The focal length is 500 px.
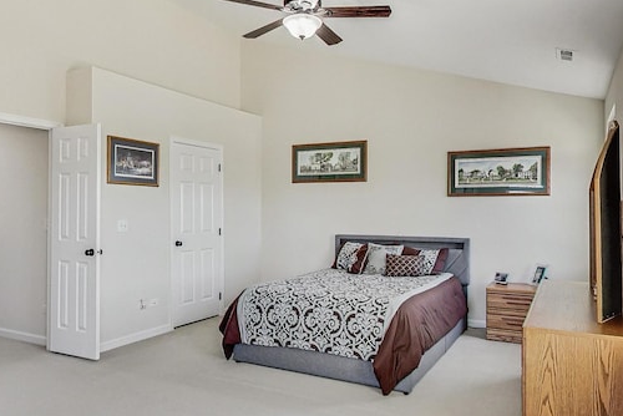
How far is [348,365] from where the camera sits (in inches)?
148

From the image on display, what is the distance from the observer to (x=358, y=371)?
372cm

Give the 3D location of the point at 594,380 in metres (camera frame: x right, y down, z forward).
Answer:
(1.30, 0.79, 2.23)

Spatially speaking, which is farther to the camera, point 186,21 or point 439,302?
point 186,21

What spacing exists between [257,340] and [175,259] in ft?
6.15

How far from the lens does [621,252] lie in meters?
2.67

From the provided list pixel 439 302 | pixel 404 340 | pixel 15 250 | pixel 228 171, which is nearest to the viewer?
pixel 404 340

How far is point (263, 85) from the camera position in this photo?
6.82m

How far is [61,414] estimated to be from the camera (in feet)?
10.7

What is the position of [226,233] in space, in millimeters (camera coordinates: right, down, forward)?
(-1072, 324, 6294)

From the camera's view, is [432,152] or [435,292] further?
[432,152]

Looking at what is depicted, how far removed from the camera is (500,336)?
4.91 meters

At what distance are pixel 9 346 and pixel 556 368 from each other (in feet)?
16.0

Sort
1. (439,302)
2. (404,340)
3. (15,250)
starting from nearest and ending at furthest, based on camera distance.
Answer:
(404,340), (439,302), (15,250)

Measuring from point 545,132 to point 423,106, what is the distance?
1366 mm

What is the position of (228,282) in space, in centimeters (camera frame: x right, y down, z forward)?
(-105, 95, 635)

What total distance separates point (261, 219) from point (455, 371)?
360 cm

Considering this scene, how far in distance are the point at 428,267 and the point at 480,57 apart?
2.16 m

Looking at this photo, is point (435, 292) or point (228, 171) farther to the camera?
point (228, 171)

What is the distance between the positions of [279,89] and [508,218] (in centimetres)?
337

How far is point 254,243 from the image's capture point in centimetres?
678

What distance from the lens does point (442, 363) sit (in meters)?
4.23

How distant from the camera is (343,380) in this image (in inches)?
149
